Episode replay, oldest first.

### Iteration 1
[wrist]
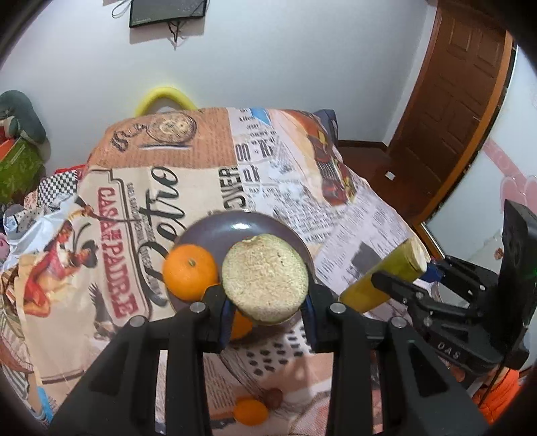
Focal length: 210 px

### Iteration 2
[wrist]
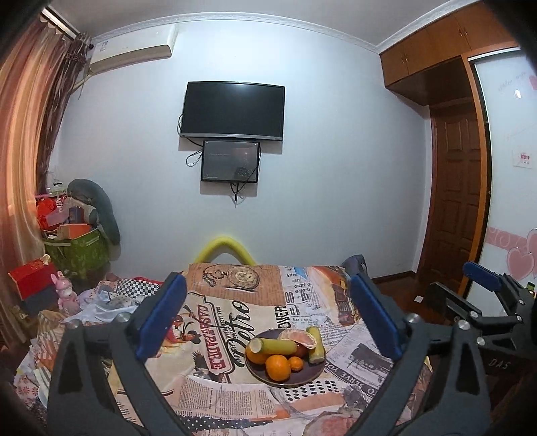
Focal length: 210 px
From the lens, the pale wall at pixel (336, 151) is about 1555 millimetres away.
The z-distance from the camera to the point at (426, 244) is 1782 millimetres.
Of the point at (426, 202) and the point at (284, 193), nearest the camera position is the point at (284, 193).
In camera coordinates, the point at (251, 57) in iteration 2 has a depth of 1292 millimetres.
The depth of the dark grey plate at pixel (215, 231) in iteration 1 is 291 millimetres.
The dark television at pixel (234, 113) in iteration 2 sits 1300 millimetres from the camera.
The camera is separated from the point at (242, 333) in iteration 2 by 510 millimetres.
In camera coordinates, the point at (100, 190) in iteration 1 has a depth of 288 millimetres.
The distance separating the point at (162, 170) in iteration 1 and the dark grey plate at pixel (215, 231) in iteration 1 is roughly 194 millimetres.
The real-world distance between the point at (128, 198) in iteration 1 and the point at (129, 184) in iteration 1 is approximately 35 millimetres.
